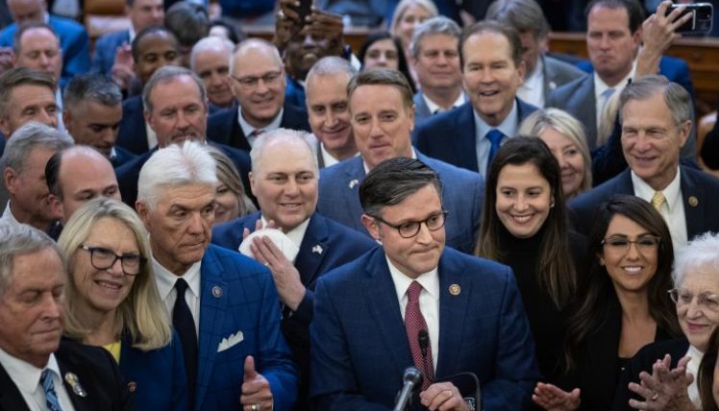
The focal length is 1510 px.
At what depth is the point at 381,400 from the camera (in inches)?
176

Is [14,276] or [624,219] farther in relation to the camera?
[624,219]

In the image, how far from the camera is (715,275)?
4448mm

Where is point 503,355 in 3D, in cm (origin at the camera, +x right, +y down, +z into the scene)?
(43, 45, 453)

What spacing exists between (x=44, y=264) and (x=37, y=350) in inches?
8.7

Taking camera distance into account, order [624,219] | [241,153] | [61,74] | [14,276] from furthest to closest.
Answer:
[61,74] → [241,153] → [624,219] → [14,276]

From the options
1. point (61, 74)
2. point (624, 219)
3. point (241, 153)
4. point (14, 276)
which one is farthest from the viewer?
point (61, 74)

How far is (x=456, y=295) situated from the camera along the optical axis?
14.7 ft

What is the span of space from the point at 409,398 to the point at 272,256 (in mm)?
1182

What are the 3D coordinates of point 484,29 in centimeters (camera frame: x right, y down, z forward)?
(53, -74, 633)

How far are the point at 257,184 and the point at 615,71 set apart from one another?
229 cm

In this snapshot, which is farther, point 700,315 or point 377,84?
point 377,84

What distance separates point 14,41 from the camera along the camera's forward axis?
8059 mm

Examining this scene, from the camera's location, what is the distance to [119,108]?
248 inches

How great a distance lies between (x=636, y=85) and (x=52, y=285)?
2.58 meters

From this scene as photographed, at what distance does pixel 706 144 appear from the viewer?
6967mm

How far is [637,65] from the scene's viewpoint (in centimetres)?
615

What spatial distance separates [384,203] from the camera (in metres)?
4.41

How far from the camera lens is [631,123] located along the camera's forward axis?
18.1 feet

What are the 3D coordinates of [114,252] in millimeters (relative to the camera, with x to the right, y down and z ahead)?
(-689, 131, 4279)

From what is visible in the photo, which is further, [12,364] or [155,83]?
[155,83]

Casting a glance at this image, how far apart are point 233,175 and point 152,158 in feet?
3.44

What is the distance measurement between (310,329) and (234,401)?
31 cm
